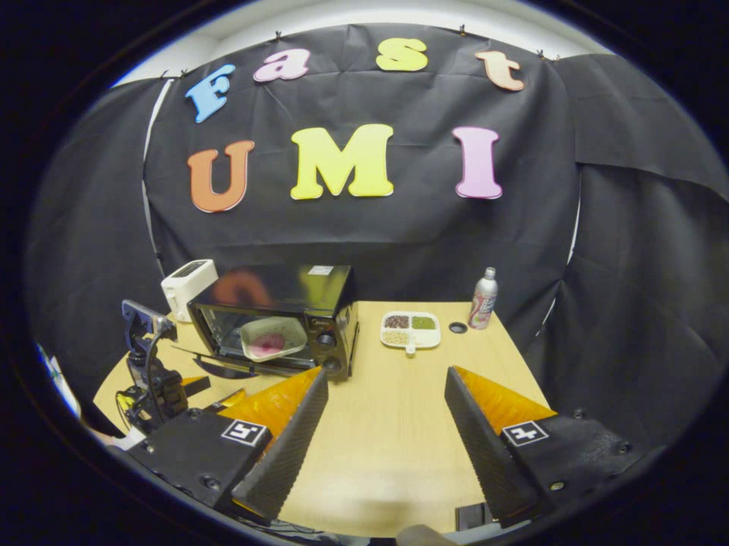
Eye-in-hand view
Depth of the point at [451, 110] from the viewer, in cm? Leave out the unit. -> 61
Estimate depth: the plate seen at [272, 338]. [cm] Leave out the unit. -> 49
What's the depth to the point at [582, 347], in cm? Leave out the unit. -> 58
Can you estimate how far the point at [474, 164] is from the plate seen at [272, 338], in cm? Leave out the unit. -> 82
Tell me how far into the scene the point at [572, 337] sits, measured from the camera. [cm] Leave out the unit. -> 65
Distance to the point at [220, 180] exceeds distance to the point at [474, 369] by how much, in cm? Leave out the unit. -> 27
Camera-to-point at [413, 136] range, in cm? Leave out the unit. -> 66
